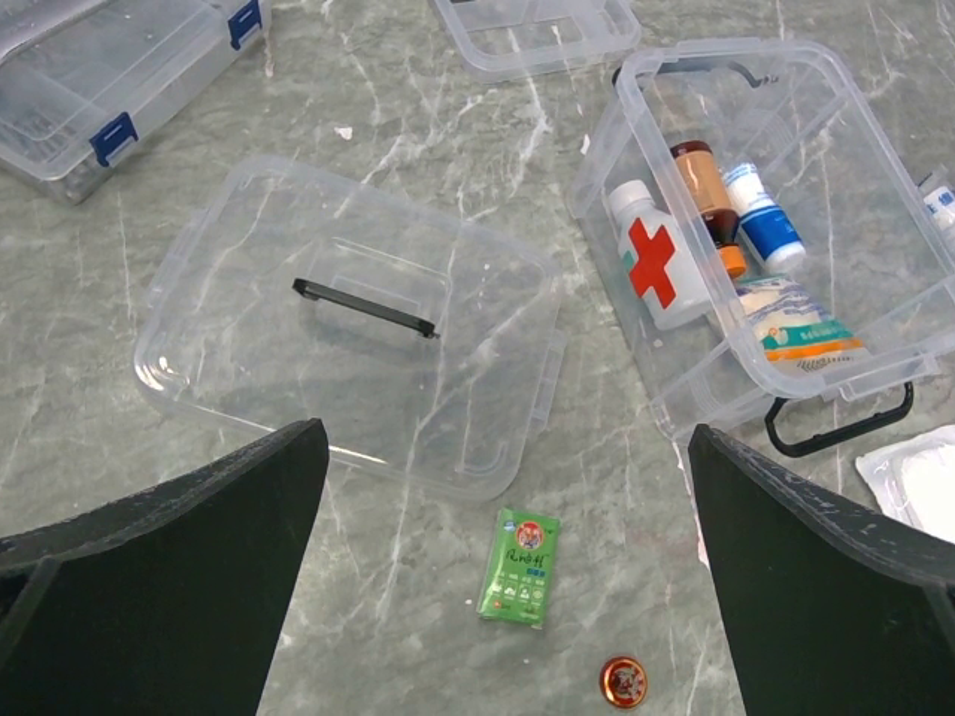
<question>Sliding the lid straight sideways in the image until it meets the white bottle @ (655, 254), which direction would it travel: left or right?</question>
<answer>Right</answer>
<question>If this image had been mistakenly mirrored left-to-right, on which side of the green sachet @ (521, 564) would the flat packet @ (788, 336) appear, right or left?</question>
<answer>Left</answer>
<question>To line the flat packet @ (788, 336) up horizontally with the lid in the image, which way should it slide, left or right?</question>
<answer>Left</answer>
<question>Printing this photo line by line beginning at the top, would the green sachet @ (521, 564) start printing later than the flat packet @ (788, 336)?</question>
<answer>Yes</answer>
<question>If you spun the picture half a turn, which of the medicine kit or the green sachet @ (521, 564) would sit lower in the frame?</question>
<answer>The medicine kit</answer>
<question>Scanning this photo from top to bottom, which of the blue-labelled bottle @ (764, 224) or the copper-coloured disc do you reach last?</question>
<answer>The copper-coloured disc</answer>
